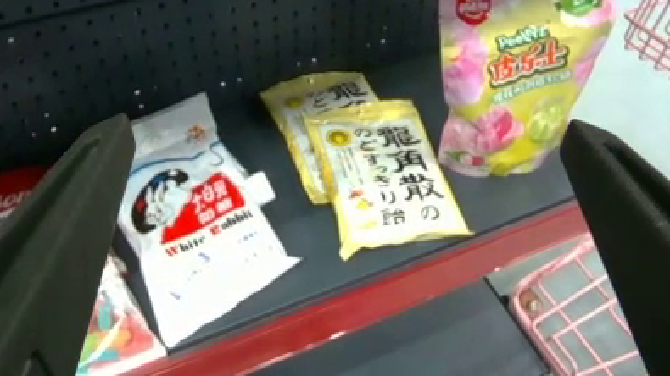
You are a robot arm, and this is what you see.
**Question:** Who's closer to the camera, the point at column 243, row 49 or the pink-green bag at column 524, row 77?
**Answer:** The pink-green bag at column 524, row 77.

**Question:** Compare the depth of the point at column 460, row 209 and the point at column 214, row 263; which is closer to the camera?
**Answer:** The point at column 214, row 263.

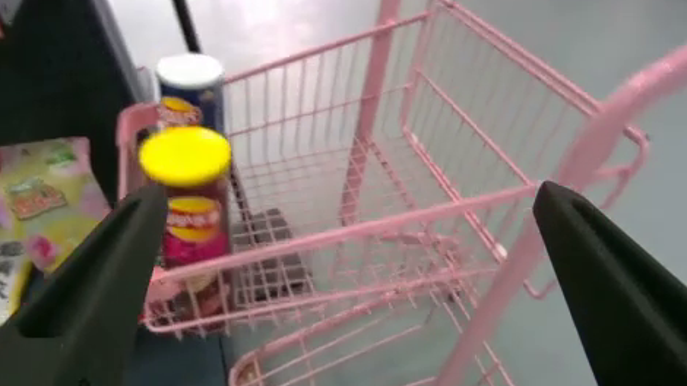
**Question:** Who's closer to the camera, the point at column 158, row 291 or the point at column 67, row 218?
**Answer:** The point at column 158, row 291.

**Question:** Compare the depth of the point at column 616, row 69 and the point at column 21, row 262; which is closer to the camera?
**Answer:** The point at column 21, row 262.

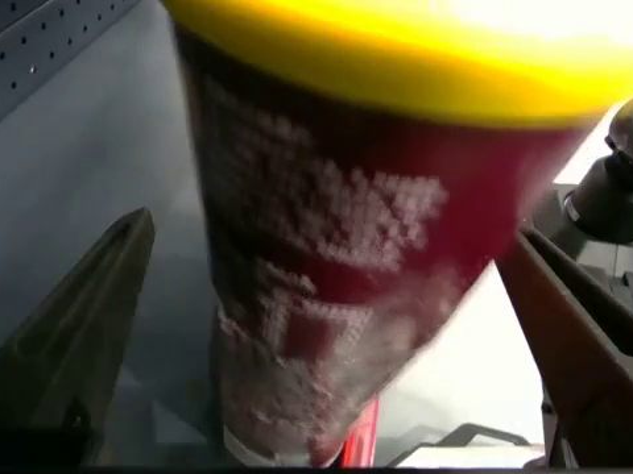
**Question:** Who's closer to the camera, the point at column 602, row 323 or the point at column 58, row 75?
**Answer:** The point at column 602, row 323.

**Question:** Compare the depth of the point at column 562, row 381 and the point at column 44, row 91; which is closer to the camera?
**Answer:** The point at column 562, row 381.

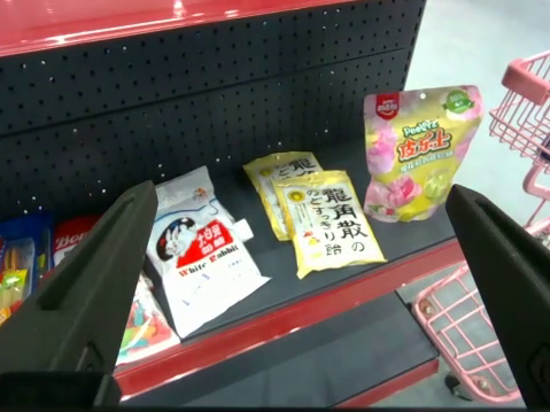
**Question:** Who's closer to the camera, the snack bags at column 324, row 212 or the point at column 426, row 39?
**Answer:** The snack bags at column 324, row 212.

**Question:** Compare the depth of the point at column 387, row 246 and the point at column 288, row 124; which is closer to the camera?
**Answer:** The point at column 387, row 246.

